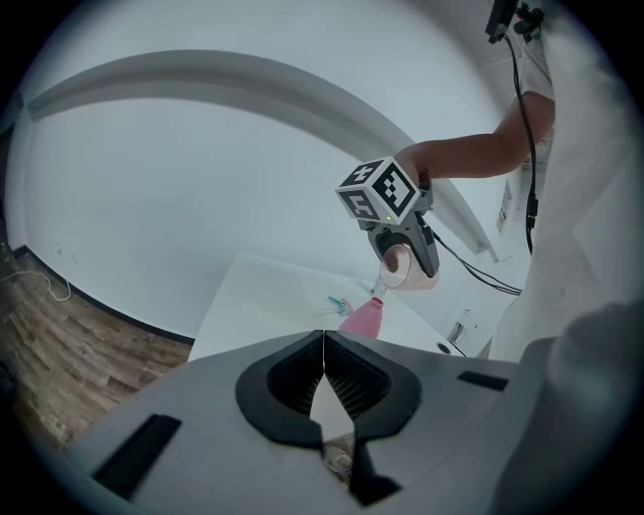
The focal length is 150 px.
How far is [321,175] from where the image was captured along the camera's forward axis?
23.71 inches

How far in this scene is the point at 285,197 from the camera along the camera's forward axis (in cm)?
59.6

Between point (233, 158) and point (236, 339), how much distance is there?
627 millimetres

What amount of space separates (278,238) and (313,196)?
240 mm

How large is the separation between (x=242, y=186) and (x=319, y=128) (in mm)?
406

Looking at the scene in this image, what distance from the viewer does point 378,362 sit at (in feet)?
0.215

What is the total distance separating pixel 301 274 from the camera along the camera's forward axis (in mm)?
609

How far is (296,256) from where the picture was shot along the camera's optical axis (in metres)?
0.700

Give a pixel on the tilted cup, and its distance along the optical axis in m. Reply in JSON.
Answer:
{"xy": [411, 267], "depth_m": 0.231}

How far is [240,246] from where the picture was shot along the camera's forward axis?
0.611m

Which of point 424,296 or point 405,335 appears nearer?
point 405,335

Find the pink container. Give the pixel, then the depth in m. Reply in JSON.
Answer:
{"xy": [364, 318], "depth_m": 0.261}

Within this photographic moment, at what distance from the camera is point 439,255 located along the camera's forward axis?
101.6 cm

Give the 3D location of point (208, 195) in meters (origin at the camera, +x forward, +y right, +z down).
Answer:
(0.502, -0.463, -0.254)

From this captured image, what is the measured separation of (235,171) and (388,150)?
717 mm

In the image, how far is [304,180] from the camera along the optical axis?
592mm

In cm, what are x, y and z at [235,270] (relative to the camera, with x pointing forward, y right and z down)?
(44.7, -28.0, 3.8)

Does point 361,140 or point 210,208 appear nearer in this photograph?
point 210,208

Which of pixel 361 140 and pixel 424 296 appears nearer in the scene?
pixel 361 140
